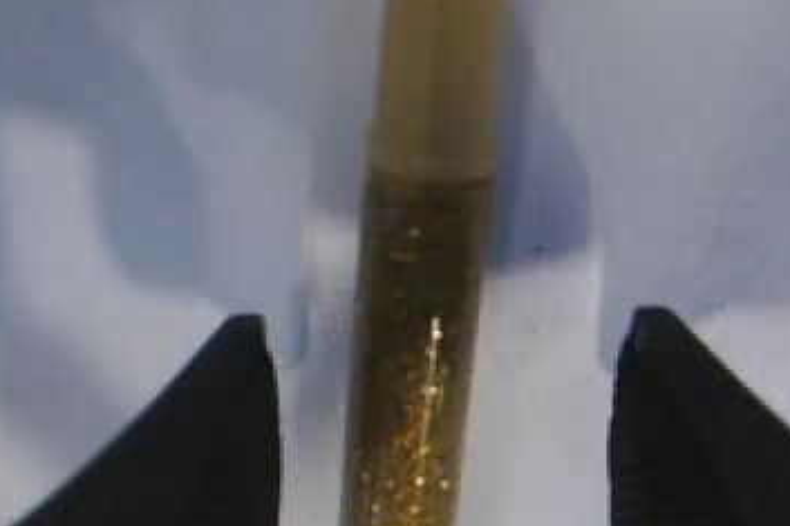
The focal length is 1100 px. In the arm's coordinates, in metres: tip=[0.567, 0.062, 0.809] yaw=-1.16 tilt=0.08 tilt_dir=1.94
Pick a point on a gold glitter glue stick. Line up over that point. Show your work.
Gold glitter glue stick: at (410, 448)
Going straight down, the gripper lands at: (437, 343)
Error right in the picture: about -0.002 m
Error up in the picture: about -0.013 m
Picture right, in the arm's axes = (cos(yaw), sin(yaw)) = (cos(-1.16), sin(-1.16)) = (0.399, -0.917)
Picture up, in the arm's axes = (-sin(yaw), cos(yaw)) = (0.917, 0.399)
Move = error right * picture right + error up * picture up = -0.002 * (0.399, -0.917) + (-0.013) * (0.917, 0.399) = (-0.013, -0.003) m
Target = tip + move = (0.567, 0.062) + (-0.013, -0.003) = (0.554, 0.059) m
Distance to move = sqrt((-0.013)^2 + (-0.003)^2) = 0.013 m
Lined up before the move (within 0.02 m)? 0.013 < 0.02, so yes
